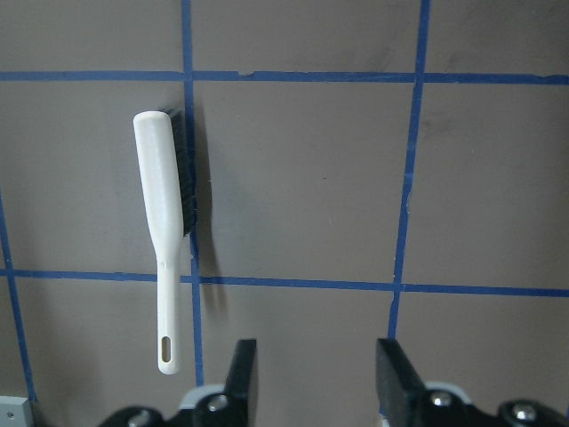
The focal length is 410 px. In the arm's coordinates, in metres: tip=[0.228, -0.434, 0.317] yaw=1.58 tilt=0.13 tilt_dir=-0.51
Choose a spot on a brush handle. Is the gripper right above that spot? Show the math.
Brush handle: at (153, 124)
Spot straight below the gripper: (316, 206)
Error right in the image ≈ -0.158 m
Error up in the image ≈ 0.093 m
Image right, in the arm's axes = (cos(yaw), sin(yaw)) = (cos(1.58), sin(1.58)) = (-0.009, 1.000)
Image up, in the arm's axes = (-sin(yaw), cos(yaw)) = (-1.000, -0.009)
Move = error right × image right + error up × image up = -0.158 × (-0.009, 1.000) + 0.093 × (-1.000, -0.009) = (-0.092, -0.159) m
Target = tip + move = (0.228, -0.434) + (-0.092, -0.159) = (0.136, -0.593) m
Length of the move = √((-0.092)² + (-0.159)²) = 0.184 m
Lined up (within 0.02 m)? 0.184 ≥ 0.02, so no
